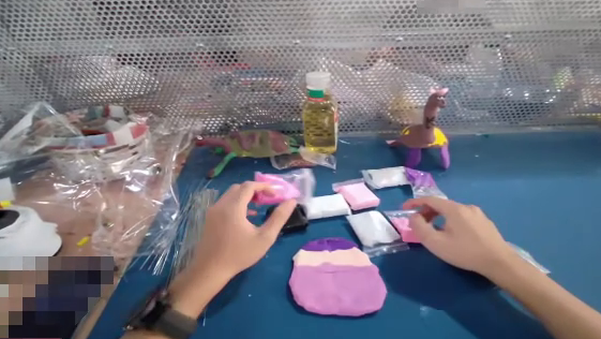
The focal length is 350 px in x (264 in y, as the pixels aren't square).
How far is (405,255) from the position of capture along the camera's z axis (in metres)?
0.454

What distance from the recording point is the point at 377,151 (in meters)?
0.681

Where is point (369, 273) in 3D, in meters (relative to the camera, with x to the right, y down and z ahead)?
(0.082, 0.162, 0.426)

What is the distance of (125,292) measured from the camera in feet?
1.420

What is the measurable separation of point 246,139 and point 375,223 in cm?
30.2

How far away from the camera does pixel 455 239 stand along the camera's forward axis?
38.0cm

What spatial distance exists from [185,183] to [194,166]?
0.185 ft

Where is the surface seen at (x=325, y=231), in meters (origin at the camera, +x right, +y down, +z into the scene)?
(0.035, 0.112, 0.490)

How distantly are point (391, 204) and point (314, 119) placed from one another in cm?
23.5

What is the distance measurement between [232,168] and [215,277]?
1.039 ft

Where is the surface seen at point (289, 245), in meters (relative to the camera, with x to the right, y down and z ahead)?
(-0.013, 0.130, 0.472)

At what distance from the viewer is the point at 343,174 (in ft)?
1.979

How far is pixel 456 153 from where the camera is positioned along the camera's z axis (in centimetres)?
67.4

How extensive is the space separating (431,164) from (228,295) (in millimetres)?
424

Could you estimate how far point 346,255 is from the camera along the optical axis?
452 mm

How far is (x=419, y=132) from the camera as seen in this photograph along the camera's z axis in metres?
0.588

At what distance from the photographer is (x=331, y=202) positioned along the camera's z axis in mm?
528
